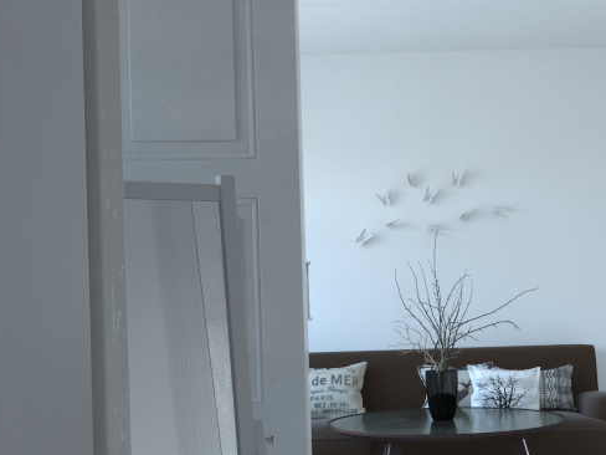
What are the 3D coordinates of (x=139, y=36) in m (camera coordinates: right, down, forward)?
(-0.47, -0.55, 3.24)

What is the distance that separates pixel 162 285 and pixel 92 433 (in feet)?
6.75

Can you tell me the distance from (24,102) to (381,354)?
6697 mm

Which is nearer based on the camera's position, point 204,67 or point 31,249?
point 31,249

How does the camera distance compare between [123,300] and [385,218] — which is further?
[385,218]

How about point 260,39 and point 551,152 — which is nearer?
point 260,39

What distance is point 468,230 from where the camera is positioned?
7.30 meters

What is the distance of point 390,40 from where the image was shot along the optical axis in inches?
278

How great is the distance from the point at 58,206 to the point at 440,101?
7005mm

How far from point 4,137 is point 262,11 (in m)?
2.95

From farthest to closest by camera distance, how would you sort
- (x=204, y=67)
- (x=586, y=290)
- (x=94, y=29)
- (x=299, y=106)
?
(x=586, y=290)
(x=299, y=106)
(x=204, y=67)
(x=94, y=29)

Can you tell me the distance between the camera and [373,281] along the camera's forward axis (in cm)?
730

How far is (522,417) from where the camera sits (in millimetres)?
5955

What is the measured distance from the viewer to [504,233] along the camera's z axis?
23.9 ft

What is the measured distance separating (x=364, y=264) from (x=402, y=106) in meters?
1.08

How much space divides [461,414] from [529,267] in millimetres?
1474

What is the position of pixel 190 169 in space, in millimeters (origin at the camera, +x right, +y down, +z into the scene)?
(-325, -167, 3235)

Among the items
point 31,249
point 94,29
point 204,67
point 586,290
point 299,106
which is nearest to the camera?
point 31,249

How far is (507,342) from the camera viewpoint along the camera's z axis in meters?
7.24

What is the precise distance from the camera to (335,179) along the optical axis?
7.35m

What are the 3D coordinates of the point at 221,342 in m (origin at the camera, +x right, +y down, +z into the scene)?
(-0.19, 0.27, 2.63)

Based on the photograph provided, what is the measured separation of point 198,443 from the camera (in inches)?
100

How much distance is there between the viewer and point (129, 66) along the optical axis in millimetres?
3234
